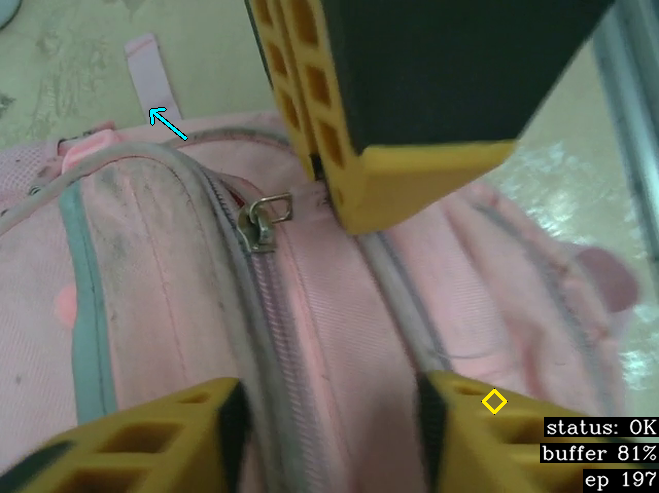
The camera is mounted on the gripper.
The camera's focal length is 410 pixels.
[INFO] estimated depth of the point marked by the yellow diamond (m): 0.074
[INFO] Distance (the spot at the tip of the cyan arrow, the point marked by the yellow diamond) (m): 0.307
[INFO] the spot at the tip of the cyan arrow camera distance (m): 0.299
